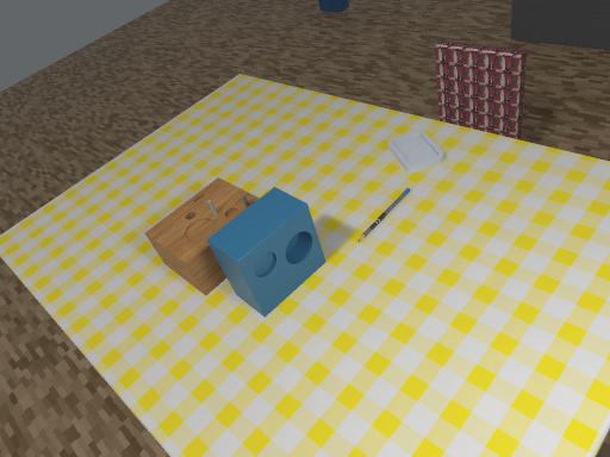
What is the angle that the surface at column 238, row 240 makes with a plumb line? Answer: 90°
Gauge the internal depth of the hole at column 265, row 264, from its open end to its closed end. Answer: 7 millimeters
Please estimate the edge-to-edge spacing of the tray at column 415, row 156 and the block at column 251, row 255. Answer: 225 millimeters
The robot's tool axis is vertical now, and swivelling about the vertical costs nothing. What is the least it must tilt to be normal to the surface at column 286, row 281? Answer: 90°
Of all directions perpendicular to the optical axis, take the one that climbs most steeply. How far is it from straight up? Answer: 42°
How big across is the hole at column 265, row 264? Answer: 37 millimeters
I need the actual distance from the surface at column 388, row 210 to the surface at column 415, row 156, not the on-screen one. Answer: 140 millimeters
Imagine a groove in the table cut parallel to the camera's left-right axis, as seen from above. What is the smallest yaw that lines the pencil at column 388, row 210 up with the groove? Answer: 47°
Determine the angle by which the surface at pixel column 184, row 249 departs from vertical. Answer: 90°
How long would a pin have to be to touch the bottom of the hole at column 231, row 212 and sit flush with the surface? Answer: 6 millimeters
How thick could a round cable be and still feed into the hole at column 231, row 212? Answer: 21 millimeters
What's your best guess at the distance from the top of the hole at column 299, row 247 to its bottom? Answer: 29 millimeters
